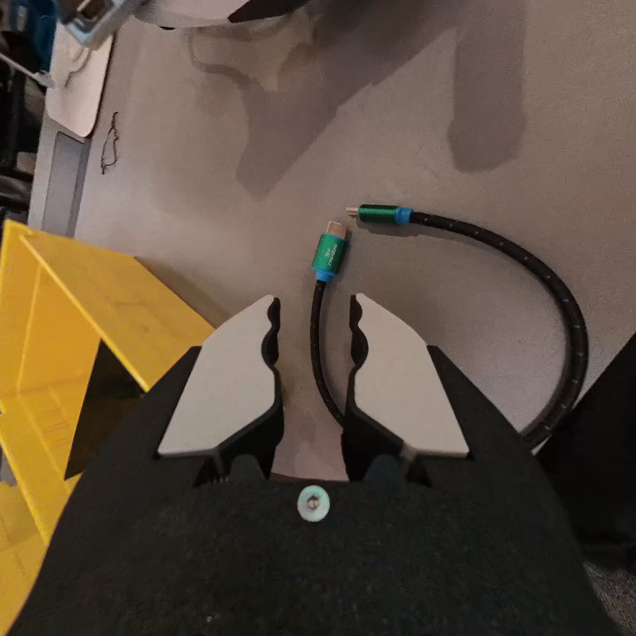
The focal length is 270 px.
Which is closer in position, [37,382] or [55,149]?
[37,382]

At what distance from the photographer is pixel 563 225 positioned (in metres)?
0.14

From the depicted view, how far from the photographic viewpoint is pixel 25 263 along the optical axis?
0.27 m

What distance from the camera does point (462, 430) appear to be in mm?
65

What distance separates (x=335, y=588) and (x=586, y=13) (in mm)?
251

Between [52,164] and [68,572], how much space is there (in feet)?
2.02

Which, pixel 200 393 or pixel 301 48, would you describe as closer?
pixel 200 393

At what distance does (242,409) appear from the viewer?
7.1 centimetres

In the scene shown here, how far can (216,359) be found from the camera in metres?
0.09

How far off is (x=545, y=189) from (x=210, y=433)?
7.63 inches

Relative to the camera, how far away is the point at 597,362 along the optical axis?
5.35 inches

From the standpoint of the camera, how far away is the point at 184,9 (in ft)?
0.49

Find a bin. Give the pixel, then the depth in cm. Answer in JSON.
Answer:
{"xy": [79, 330], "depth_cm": 32.9}

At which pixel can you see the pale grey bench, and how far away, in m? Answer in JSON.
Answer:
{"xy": [192, 179], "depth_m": 0.274}

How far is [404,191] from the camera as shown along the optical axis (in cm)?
17.7

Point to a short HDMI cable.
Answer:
(564, 309)

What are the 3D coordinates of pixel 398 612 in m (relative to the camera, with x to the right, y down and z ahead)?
(0.011, 0.042, 0.038)

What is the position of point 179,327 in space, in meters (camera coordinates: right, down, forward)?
(-0.119, 0.008, 0.229)

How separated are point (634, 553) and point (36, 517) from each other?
1.555ft

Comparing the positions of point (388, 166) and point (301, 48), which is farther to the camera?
point (301, 48)
